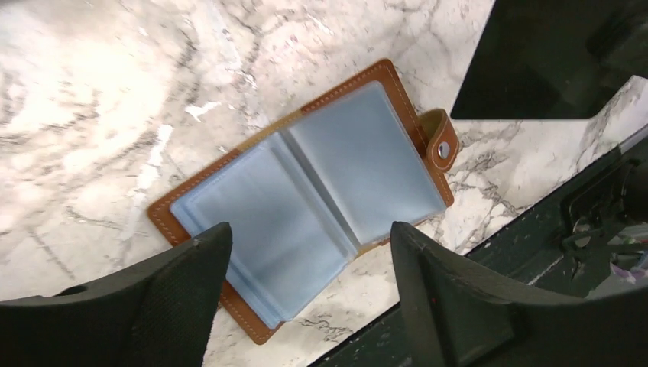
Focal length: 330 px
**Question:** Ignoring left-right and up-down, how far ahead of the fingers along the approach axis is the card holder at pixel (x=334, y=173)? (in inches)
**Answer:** ~2.0 inches

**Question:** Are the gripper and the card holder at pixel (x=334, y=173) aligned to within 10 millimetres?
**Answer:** no

